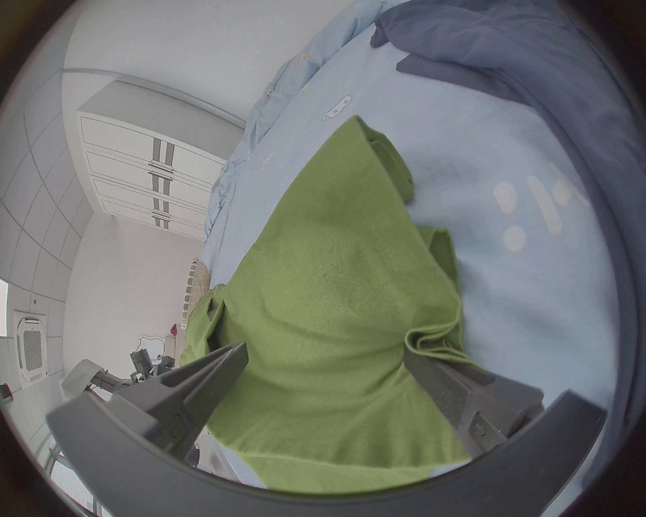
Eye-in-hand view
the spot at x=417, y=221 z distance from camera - 9 centimeters
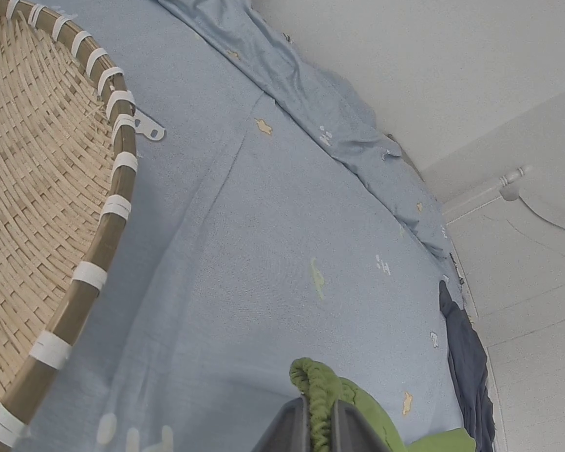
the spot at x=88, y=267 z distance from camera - 7 centimeters
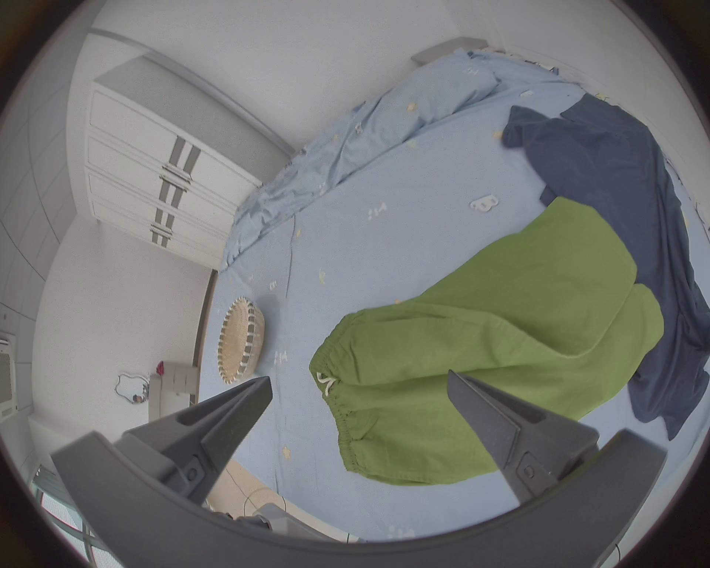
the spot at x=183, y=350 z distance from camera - 229 centimeters
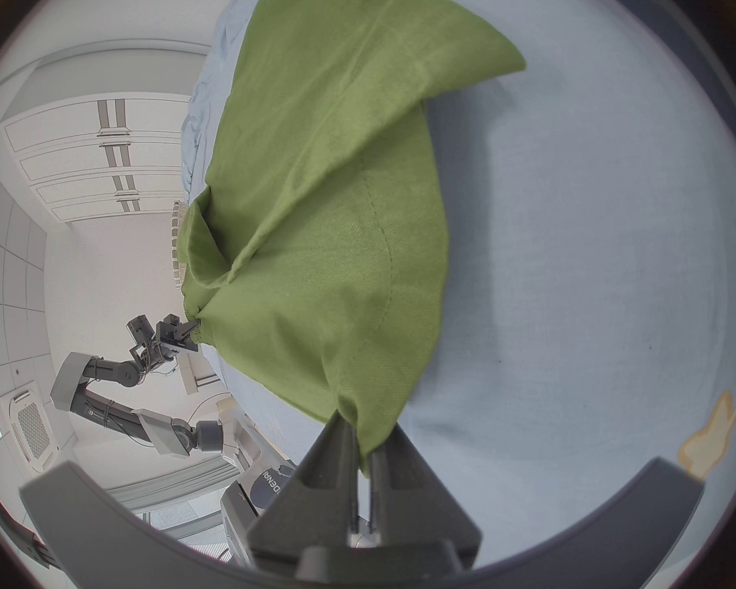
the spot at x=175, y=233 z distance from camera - 40 centimeters
